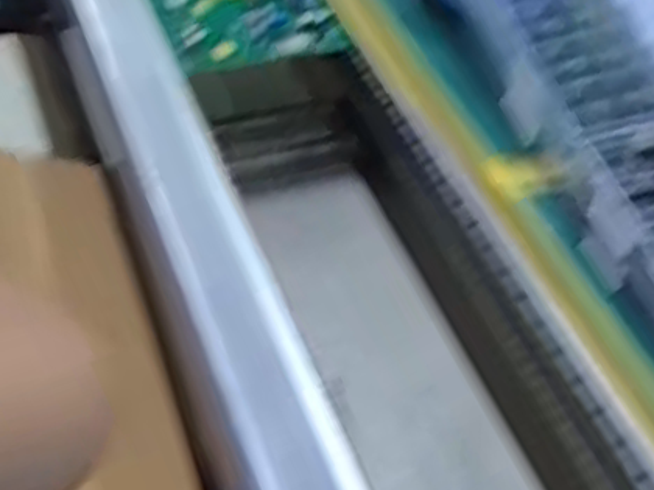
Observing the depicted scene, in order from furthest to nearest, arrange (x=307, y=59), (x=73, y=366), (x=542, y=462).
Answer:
(x=307, y=59) → (x=542, y=462) → (x=73, y=366)

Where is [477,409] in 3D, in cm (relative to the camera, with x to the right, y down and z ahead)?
(8.8, 9.6, 57.7)

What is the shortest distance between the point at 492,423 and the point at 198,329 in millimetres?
185

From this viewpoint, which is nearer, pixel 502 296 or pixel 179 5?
pixel 502 296

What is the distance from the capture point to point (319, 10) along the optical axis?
683mm

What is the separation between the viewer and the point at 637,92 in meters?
0.557

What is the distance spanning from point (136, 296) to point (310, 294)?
0.154m

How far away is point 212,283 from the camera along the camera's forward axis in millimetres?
506

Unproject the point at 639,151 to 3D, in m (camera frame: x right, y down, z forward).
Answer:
(0.169, -0.050, 0.532)

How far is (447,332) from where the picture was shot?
611 millimetres

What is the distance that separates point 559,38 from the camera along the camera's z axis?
0.584 m

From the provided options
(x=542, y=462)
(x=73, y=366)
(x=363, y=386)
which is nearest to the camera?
(x=73, y=366)

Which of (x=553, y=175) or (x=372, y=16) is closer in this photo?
(x=553, y=175)

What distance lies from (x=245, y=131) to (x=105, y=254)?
229mm

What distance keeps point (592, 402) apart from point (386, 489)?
141 millimetres

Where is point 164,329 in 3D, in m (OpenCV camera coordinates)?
(-0.083, 0.043, 0.514)

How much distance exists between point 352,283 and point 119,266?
16.9 cm

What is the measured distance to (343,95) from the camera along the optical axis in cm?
73.9

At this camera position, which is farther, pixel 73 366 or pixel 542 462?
pixel 542 462

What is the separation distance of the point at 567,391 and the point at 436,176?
0.161 metres

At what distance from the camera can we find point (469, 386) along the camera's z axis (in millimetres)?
585

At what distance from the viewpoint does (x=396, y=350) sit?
1.976 ft

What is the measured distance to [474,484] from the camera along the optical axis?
553mm
